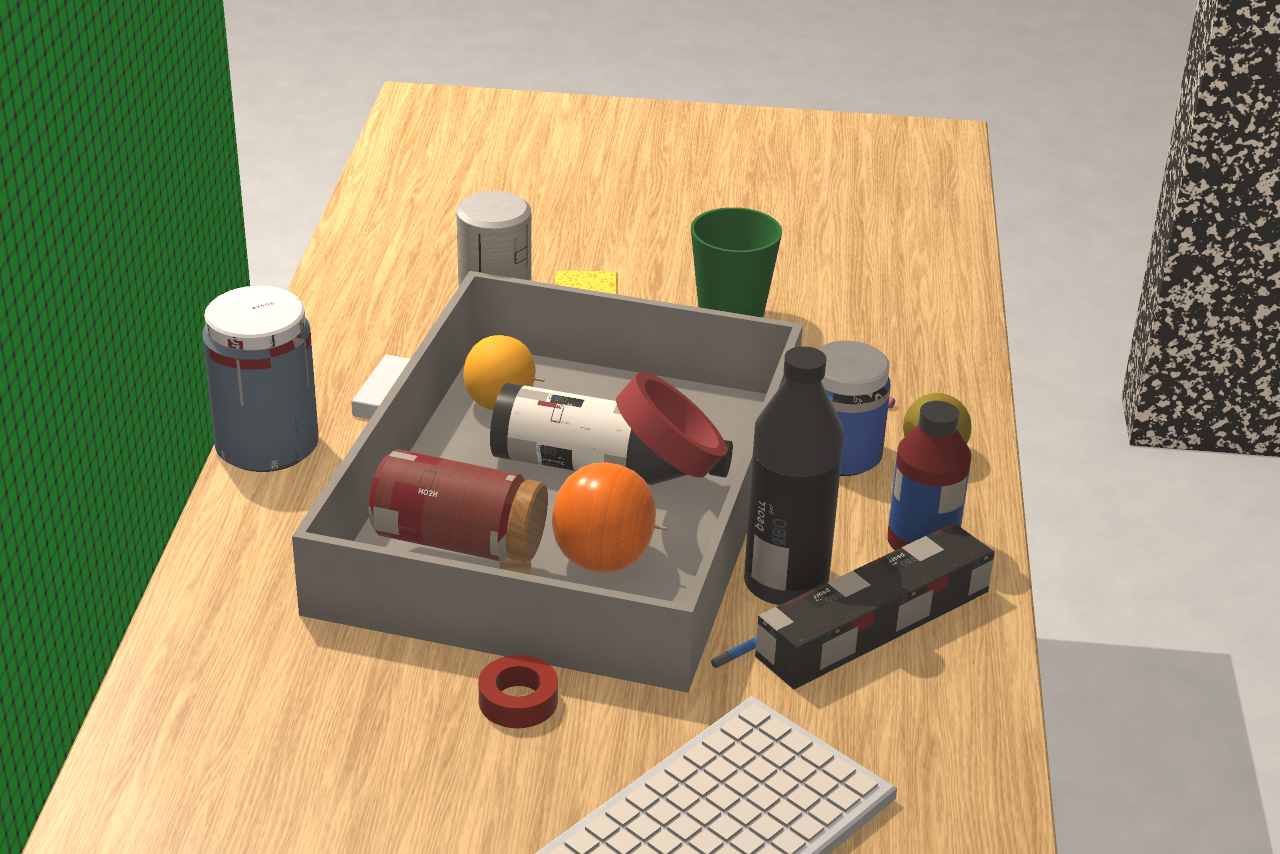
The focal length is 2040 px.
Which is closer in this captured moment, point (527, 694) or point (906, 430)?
point (527, 694)

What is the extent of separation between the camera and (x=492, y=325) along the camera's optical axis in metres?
1.820

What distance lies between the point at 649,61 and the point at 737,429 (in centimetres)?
248.9

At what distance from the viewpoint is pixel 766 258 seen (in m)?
1.815

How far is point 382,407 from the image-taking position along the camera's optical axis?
5.324 ft

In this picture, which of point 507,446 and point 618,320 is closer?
point 507,446

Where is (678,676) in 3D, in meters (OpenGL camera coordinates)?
(0.028, -0.179, -1.460)

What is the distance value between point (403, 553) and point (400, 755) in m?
0.150

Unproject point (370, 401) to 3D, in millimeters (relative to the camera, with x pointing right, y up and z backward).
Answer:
(-229, 22, -1734)

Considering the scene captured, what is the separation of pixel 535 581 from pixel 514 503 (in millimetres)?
79

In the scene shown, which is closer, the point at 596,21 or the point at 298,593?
the point at 298,593

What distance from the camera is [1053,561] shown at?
110.35 inches

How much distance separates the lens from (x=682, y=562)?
5.202ft

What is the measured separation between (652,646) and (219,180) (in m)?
1.077

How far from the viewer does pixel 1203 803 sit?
2.427 meters

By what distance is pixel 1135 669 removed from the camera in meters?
2.622

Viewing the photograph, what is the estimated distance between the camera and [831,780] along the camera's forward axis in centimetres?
137.3
